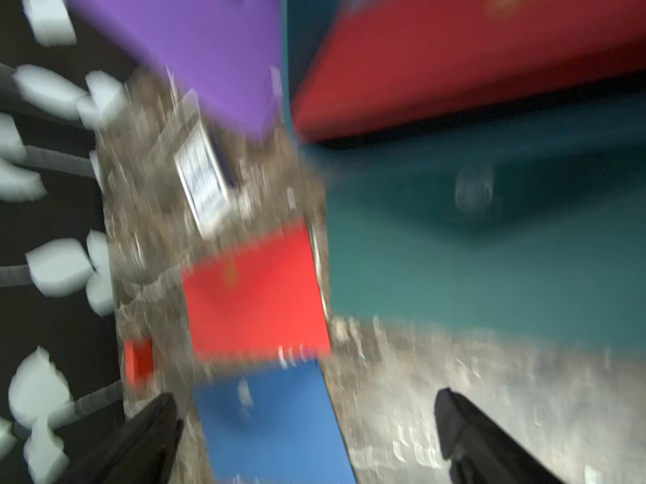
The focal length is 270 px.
[INFO] fingertip plane to the labelled blue envelope (cm): 10.9
[INFO] left-right and up-down from the gripper axis to the labelled blue envelope (cm): left 3.5, then down 20.6
